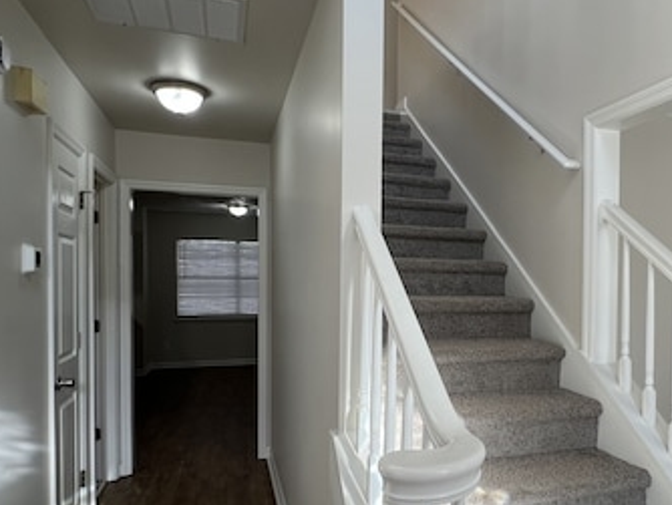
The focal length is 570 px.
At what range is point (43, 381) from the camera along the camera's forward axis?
2.65 metres

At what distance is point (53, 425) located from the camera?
276 centimetres

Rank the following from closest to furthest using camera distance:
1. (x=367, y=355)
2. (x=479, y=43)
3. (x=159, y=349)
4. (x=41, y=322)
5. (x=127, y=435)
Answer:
(x=367, y=355) < (x=41, y=322) < (x=479, y=43) < (x=127, y=435) < (x=159, y=349)

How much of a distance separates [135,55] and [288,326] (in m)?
1.51

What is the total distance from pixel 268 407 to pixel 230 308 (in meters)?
4.77

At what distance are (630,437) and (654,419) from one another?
12 centimetres

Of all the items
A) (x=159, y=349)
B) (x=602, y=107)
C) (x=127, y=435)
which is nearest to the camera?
(x=602, y=107)

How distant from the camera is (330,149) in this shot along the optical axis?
1947mm

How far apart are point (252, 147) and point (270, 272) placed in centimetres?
98

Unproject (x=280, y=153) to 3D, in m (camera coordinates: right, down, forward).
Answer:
(-0.30, -0.60, 3.70)

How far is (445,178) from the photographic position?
12.2 ft

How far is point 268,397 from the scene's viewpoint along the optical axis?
4.41 metres

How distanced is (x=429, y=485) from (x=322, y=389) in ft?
4.40

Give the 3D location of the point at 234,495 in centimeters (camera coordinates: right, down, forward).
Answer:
(-64, 160, 377)

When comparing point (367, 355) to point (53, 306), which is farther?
point (53, 306)

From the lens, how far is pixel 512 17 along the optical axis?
9.90 feet

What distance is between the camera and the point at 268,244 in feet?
14.6

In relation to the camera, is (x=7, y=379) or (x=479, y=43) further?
(x=479, y=43)

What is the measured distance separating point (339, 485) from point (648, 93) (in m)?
1.72

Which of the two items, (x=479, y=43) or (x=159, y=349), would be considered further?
(x=159, y=349)

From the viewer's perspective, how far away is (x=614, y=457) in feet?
6.29

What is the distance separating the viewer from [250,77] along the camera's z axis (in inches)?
125

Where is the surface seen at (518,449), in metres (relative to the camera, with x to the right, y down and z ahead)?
(0.68, 0.74, 1.97)
